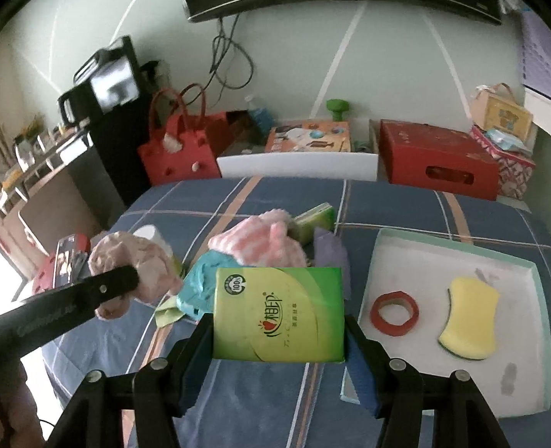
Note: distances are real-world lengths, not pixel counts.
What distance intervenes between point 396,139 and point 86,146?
1197 millimetres

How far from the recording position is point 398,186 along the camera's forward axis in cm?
45.7

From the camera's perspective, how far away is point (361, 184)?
1.552ft

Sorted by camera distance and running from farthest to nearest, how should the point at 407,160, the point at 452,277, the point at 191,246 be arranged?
the point at 407,160
the point at 191,246
the point at 452,277

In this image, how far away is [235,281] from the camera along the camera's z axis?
0.372 ft

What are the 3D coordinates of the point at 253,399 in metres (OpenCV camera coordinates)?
(-0.024, 0.185, 0.201)

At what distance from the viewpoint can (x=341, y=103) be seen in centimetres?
66.4

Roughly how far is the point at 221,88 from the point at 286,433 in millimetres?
955

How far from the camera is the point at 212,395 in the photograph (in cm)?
20.8

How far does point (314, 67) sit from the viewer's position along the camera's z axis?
0.655 metres

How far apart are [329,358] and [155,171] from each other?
0.790 metres

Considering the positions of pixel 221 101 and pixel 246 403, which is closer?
pixel 246 403

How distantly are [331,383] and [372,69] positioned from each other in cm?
82.1

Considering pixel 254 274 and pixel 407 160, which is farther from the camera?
pixel 407 160

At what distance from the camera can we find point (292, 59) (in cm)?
65.5

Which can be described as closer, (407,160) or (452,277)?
(452,277)

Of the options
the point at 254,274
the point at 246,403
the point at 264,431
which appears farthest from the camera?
the point at 246,403

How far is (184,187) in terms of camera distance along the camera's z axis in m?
0.598

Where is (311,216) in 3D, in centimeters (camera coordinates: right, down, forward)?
(5.3, -1.2, 34.5)

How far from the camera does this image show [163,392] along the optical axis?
58mm

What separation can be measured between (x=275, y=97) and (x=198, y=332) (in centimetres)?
83.3

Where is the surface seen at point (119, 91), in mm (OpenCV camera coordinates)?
(-619, -564, 692)

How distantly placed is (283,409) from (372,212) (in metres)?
0.339
